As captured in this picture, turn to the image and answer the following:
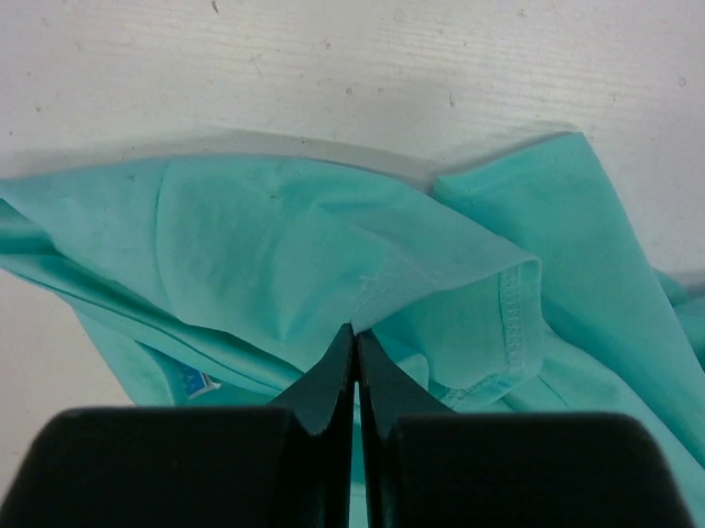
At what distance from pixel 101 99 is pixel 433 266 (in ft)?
0.558

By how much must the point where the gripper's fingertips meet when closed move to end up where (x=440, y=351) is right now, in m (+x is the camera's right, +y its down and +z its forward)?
(0.033, 0.015, 0.027)

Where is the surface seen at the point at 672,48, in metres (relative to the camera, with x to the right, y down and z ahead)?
(0.122, -0.087, 0.168)

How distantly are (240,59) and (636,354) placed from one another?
21.1cm

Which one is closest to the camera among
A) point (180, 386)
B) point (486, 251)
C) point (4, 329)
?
point (486, 251)

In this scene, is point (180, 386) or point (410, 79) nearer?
point (410, 79)

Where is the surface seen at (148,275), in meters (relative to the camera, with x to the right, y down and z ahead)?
(-0.094, 0.002, 0.191)

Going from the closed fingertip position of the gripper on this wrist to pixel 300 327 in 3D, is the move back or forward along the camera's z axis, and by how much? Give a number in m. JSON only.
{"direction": "forward", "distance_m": 0.033}

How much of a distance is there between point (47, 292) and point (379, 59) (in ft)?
0.712

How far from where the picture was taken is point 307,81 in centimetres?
18.7

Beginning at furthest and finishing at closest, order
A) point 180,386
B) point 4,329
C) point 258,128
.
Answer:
point 4,329
point 180,386
point 258,128

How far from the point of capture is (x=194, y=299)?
0.625ft

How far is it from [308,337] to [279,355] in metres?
0.019

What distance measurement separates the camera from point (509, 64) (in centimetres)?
17.6

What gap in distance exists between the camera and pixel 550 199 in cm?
18.1

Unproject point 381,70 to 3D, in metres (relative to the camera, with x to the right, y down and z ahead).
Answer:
(0.009, -0.084, 0.182)

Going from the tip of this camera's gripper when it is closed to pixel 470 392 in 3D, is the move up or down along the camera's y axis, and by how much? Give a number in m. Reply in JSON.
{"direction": "down", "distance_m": 0.033}

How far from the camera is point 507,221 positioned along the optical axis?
0.606ft

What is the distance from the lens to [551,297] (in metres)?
0.188

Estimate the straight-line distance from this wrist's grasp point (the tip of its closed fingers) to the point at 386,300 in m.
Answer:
0.020

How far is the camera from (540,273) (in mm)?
170

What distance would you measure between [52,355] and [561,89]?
1.002ft

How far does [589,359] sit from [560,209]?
6.4 centimetres

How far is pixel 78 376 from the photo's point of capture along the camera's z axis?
26.0cm

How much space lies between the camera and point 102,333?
219 mm

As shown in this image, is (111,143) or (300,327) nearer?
(300,327)

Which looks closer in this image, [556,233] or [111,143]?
[556,233]
